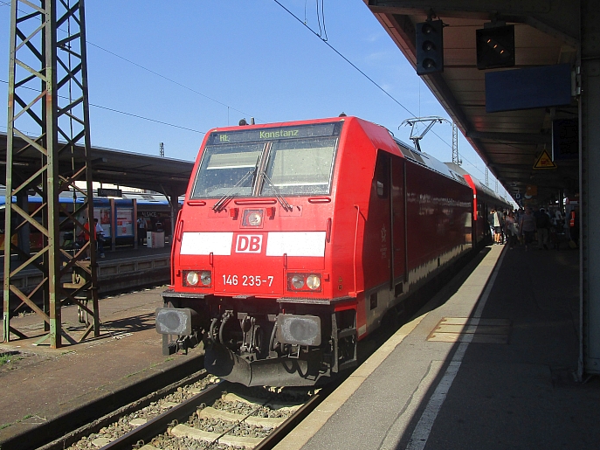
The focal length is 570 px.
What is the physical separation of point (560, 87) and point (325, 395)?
13.6 ft

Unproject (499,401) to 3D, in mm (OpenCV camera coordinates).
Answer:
(1806, 1599, 5148)

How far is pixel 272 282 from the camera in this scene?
5.97 m

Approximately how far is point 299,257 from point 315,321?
741 millimetres

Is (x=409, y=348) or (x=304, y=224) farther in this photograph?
(x=409, y=348)

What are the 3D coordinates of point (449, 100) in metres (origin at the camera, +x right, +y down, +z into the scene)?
(3.27, -2.71, 12.30)

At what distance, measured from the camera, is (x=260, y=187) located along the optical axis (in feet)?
21.6

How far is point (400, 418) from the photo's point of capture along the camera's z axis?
4.85 meters

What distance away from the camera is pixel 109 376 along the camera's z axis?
6.74 metres

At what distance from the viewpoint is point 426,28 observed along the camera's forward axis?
707cm

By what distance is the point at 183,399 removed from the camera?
257 inches

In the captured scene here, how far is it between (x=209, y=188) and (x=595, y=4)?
4.64 metres

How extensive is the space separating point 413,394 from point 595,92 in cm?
350

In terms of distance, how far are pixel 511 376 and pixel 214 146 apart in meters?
4.39

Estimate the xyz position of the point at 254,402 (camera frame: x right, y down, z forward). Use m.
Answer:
(-0.51, 1.98, 6.36)

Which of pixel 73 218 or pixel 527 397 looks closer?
pixel 527 397

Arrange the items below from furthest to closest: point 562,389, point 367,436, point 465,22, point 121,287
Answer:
point 121,287 > point 465,22 > point 562,389 > point 367,436

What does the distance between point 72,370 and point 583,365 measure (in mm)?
5849

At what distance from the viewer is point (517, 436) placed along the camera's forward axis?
441cm

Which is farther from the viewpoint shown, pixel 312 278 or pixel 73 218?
pixel 73 218

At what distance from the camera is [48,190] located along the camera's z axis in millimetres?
8460

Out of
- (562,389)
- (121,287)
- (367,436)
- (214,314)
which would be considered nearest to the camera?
(367,436)

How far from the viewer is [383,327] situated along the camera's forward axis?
29.3ft
